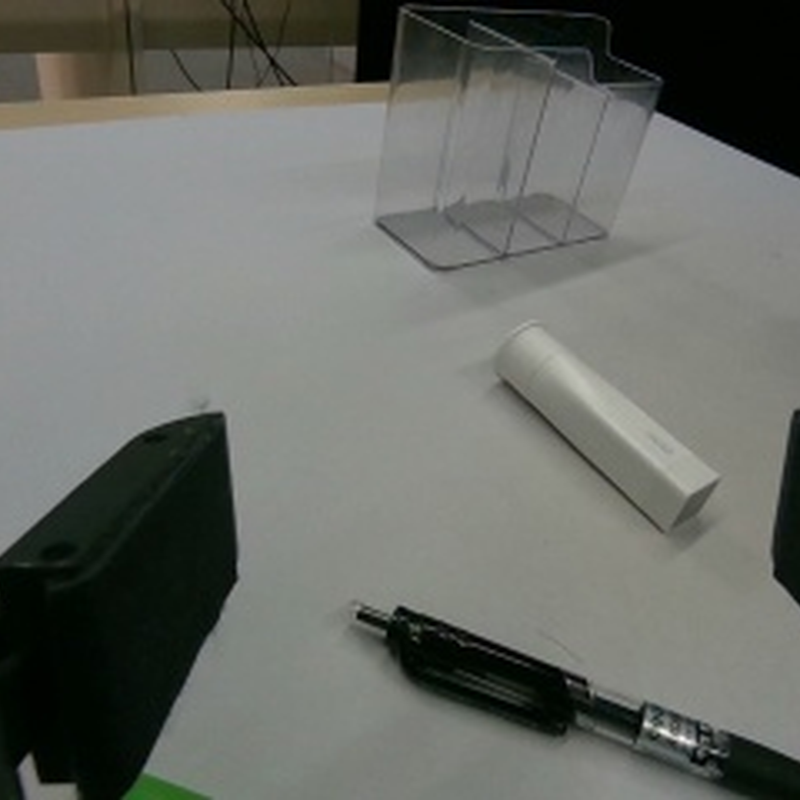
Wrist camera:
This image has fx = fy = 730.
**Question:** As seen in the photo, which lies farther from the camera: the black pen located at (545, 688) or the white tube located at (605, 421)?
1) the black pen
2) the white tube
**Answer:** 2

